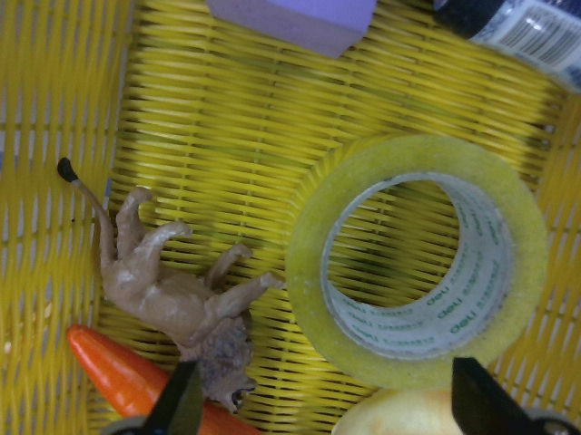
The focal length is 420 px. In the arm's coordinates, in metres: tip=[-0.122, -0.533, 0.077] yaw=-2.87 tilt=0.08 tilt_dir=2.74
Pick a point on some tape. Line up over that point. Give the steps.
Tape: at (404, 346)
Spot straight below the gripper: (317, 347)
Error right in the image ≈ 0.040 m
Error up in the image ≈ -0.006 m
Image right, in the arm's axes = (cos(yaw), sin(yaw)) = (cos(-2.87), sin(-2.87)) = (-0.963, -0.268)
Image up, in the arm's axes = (-sin(yaw), cos(yaw)) = (0.268, -0.963)
Move = error right × image right + error up × image up = 0.040 × (-0.963, -0.268) + (-0.006) × (0.268, -0.963) = (-0.040, -0.005) m
Goal = tip + move = (-0.122, -0.533) + (-0.040, -0.005) = (-0.162, -0.538) m
Length of the move = √((-0.040)² + (-0.005)²) = 0.040 m
Lined up before the move (within 0.02 m)? 0.040 ≥ 0.02, so no
